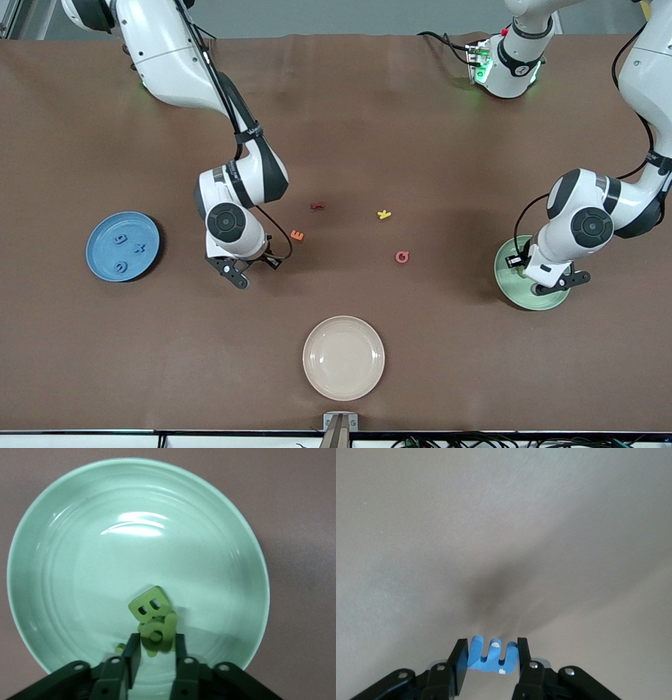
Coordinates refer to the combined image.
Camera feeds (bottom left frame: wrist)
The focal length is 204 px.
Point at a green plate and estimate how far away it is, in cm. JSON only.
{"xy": [63, 552], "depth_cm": 16.8}
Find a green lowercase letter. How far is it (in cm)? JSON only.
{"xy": [160, 634], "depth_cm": 14.7}
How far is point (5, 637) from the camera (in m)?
0.204
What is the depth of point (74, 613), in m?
0.183
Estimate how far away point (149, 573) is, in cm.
16.8
